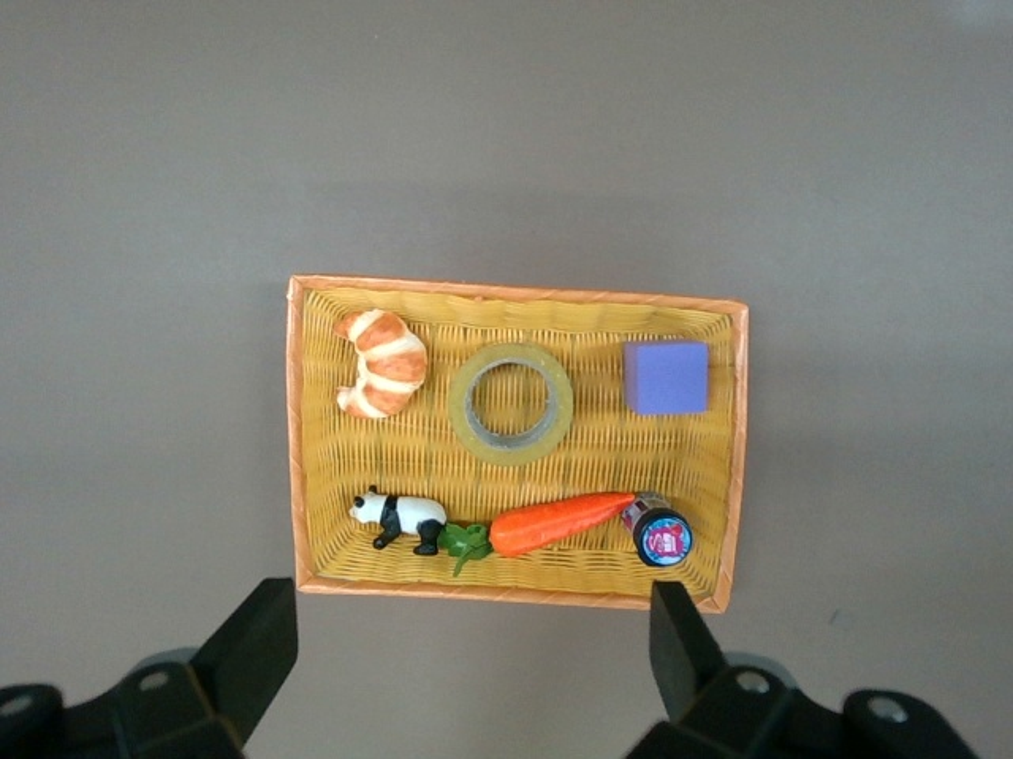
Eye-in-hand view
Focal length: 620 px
Should the robot plan a wider path for the tape than for the basket at 687,457?
no
A case fits the tape snugly. Would there be room to spare if the basket at 687,457 were put in it instead?
no
